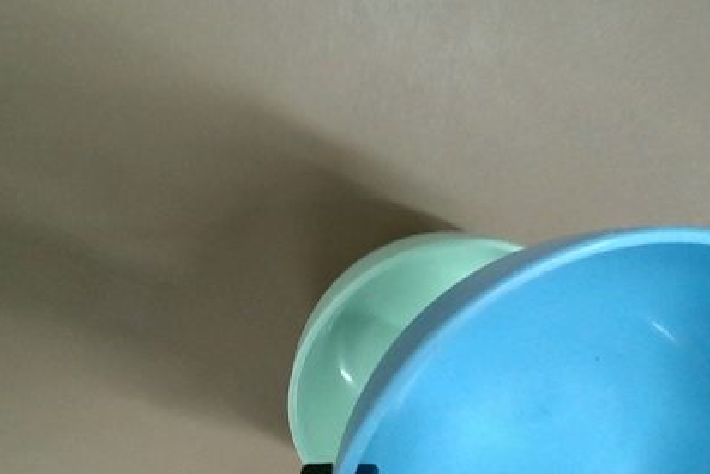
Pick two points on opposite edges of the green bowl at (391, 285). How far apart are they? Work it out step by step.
True span ~ 10.2 cm
Edges: (290, 421), (455, 233)
Span in the image = sqrt((455 - 290)**2 + (421 - 233)**2) = 250 px
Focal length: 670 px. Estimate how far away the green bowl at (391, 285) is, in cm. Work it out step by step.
Depth = focal length * true span / span in the image = 670 * 10.2 / 250 = 27.3 cm
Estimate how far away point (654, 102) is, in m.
0.32
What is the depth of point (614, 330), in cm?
16.9
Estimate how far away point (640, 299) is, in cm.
16.3
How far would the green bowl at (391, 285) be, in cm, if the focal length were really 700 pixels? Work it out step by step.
Depth = focal length * true span / span in the image = 700 * 10.2 / 250 = 28.6 cm
